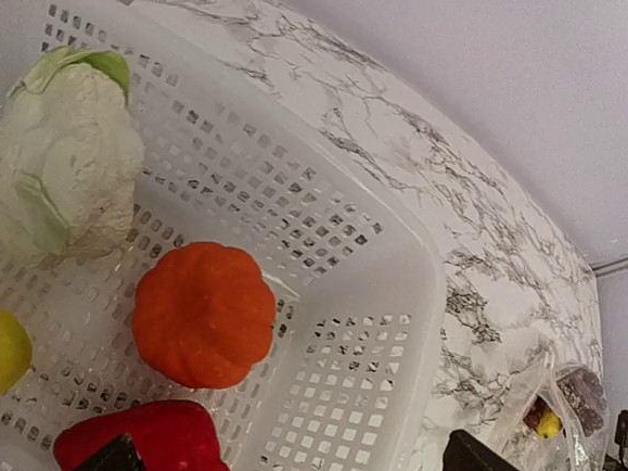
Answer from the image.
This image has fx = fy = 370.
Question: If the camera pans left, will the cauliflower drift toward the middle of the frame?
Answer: yes

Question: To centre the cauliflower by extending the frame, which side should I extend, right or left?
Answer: left

